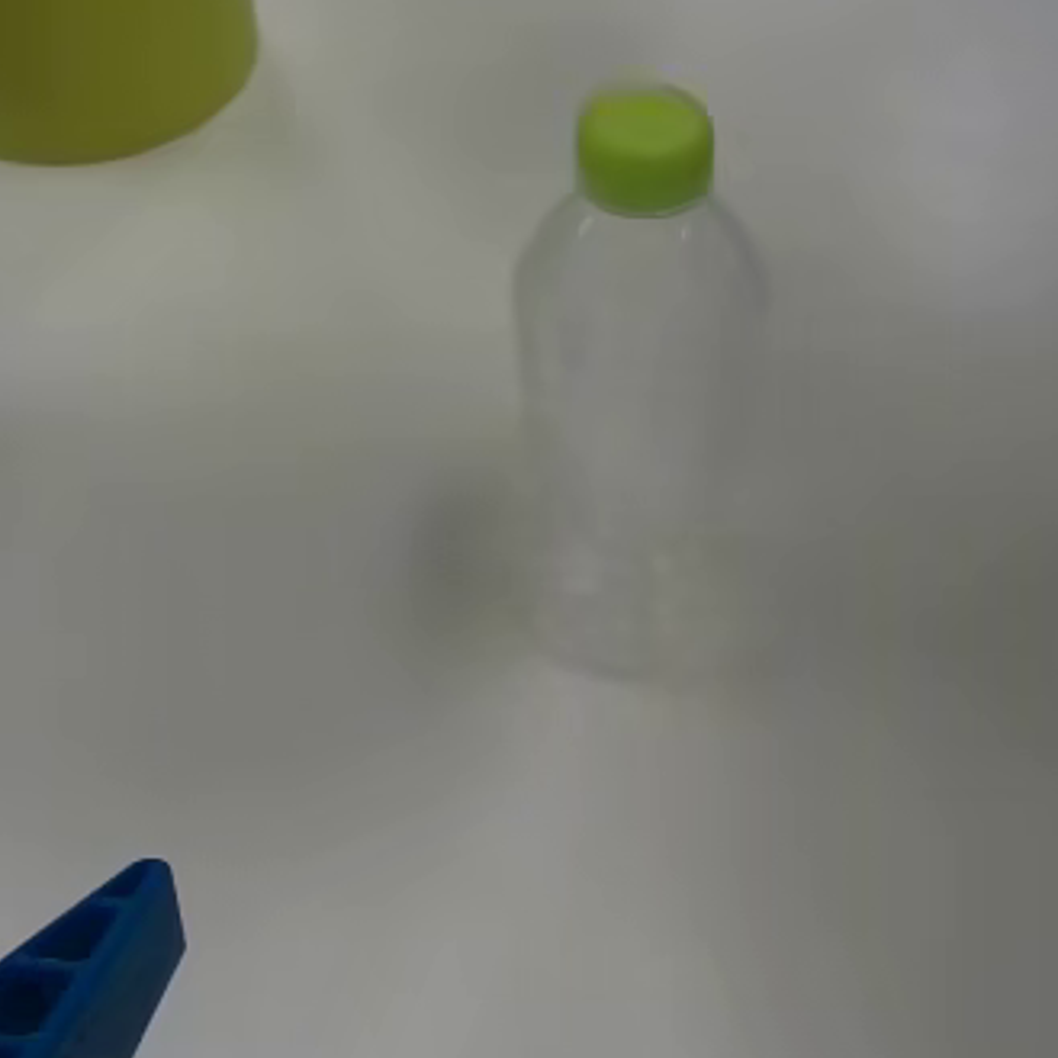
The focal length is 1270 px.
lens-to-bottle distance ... 30.0 centimetres.
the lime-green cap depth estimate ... 27.3 centimetres.
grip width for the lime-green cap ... 2.9 centimetres.
